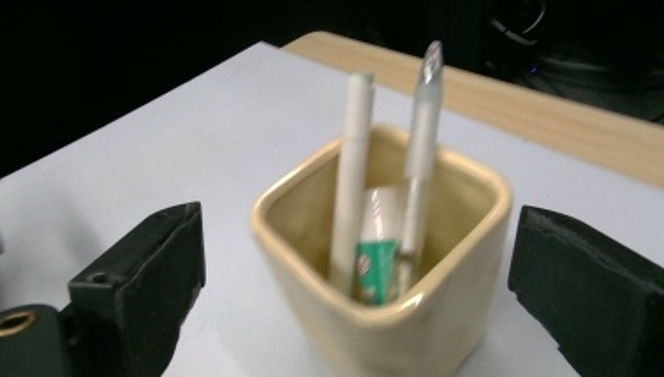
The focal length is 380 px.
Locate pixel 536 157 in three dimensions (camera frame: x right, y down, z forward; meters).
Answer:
(0.153, -0.023, 0.292)

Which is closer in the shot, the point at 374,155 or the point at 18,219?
the point at 374,155

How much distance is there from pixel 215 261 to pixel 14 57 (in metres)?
0.939

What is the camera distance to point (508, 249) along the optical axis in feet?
0.808

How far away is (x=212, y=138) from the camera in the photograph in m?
0.405

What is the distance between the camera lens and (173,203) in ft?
1.117

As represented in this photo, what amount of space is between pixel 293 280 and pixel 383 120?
0.827 ft

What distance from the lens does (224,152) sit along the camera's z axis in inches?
15.01

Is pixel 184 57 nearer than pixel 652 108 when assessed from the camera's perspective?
Yes

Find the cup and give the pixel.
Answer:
(439, 247)

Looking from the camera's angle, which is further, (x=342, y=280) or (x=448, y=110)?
(x=448, y=110)

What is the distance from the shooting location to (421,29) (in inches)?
53.05

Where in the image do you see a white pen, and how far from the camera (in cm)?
[353,175], 17.4 cm

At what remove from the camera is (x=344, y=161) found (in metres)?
0.173

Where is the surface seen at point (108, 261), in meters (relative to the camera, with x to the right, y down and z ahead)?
(-0.037, 0.012, 0.062)

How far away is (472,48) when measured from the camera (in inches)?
50.17

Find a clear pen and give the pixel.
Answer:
(421, 159)

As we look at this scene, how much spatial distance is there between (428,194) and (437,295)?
0.054 m

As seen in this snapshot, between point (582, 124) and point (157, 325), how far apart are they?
1.221ft

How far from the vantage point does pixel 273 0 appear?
122.8 centimetres
